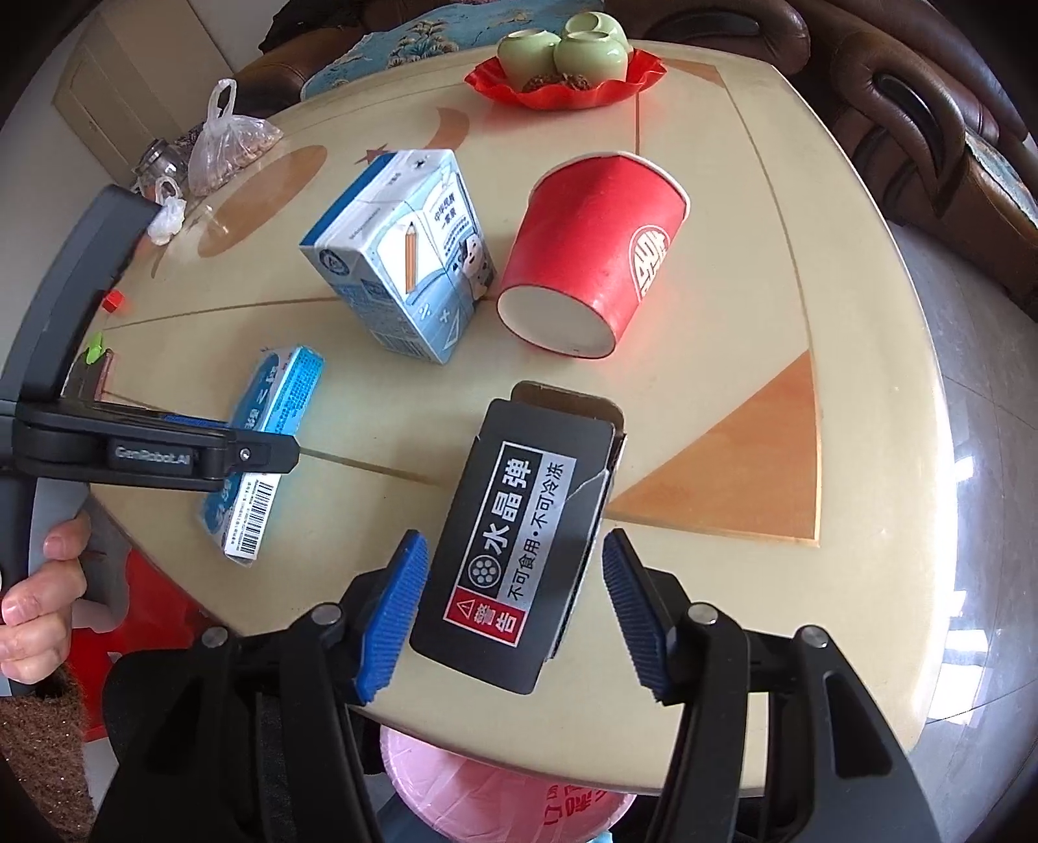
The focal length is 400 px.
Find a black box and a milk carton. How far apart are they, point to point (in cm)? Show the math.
Black box: at (524, 516), depth ≈ 13.0 cm
Milk carton: at (398, 244), depth ≈ 12.9 cm
Difference in the image plane ≈ 10.7 cm
Depth difference = 13.0 - 12.9 = 0.1 cm
Total distance = sqrt(difference in the image plane^2 + depth difference^2) = sqrt(10.7^2 + 0.1^2) = 10.7 cm
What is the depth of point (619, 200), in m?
0.14
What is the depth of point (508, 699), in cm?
13.8
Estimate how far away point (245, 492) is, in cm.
15.3
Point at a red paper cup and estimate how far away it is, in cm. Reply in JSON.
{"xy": [603, 218], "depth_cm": 13.7}
